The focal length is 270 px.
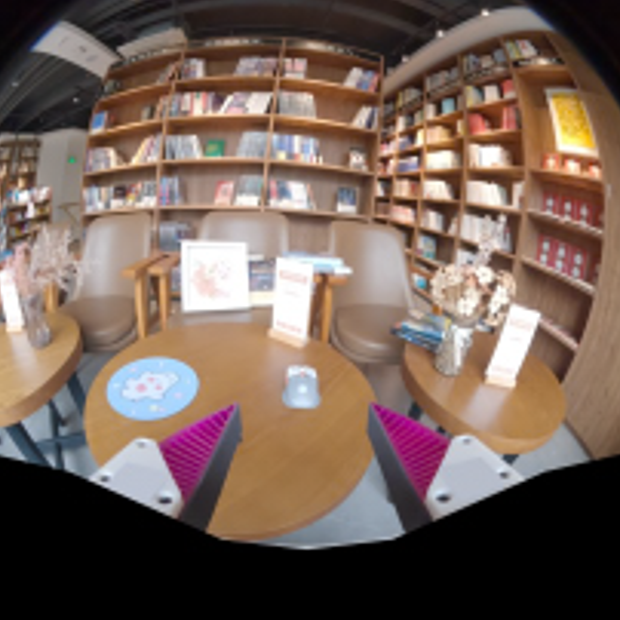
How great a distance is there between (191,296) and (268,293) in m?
0.334

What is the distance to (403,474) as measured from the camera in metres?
0.086

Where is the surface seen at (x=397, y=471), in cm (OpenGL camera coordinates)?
(3.6, -6.7, -9.3)

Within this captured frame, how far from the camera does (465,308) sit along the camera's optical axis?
484 millimetres

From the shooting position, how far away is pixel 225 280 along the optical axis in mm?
1072

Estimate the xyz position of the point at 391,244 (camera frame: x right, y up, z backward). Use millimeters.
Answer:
(437, 352, -1368)

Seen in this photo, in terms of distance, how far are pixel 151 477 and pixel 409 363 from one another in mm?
677

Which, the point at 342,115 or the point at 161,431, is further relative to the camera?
the point at 342,115

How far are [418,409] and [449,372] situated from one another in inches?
14.46

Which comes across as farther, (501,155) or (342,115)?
(342,115)

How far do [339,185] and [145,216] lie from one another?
1674 mm

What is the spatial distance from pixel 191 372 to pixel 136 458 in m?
0.483

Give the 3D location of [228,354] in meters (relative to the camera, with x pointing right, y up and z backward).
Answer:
(-0.191, -0.105, -0.608)

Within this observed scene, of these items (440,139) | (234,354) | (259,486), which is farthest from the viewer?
(440,139)

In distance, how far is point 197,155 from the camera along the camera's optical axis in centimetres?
168.3

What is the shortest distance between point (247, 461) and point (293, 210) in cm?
193.4

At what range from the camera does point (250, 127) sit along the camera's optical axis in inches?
71.61

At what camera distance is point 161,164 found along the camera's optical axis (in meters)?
1.622

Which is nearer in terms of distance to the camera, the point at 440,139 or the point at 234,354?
the point at 234,354

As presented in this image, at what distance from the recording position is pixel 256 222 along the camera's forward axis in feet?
4.015

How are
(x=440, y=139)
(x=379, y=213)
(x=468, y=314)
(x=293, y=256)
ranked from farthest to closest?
(x=379, y=213) > (x=440, y=139) > (x=293, y=256) > (x=468, y=314)

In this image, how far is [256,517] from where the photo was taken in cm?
26.0

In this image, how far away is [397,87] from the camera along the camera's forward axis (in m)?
2.798
